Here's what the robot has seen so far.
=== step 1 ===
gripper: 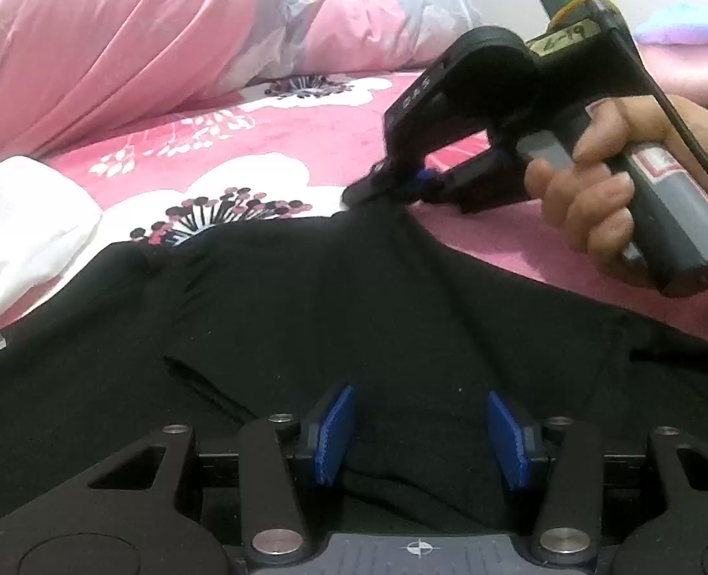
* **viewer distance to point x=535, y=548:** 0.060m
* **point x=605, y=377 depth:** 0.157m
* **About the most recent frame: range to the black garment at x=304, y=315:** 0.195m
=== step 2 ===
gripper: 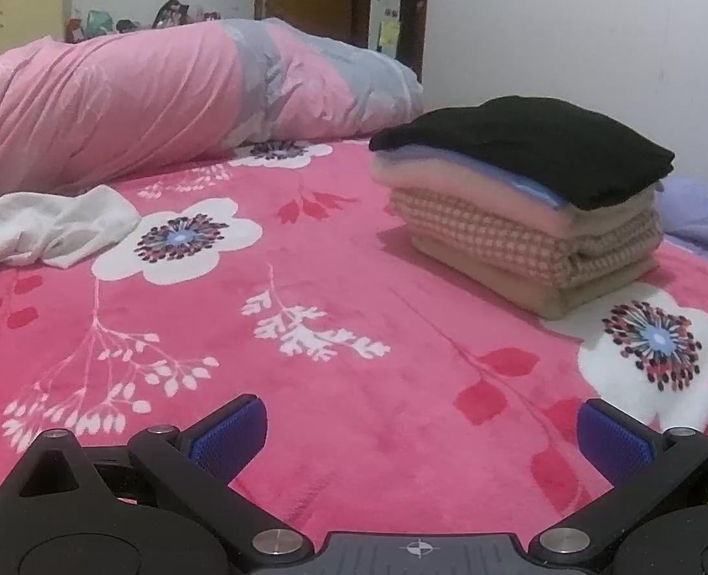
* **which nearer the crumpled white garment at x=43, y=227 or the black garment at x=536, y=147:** the black garment
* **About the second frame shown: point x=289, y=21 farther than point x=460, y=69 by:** 0.342m
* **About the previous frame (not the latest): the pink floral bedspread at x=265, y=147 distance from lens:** 0.410m
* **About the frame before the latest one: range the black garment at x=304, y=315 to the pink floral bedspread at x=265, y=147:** 0.260m
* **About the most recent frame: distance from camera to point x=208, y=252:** 0.621m
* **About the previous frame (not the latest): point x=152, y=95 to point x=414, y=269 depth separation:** 0.250m
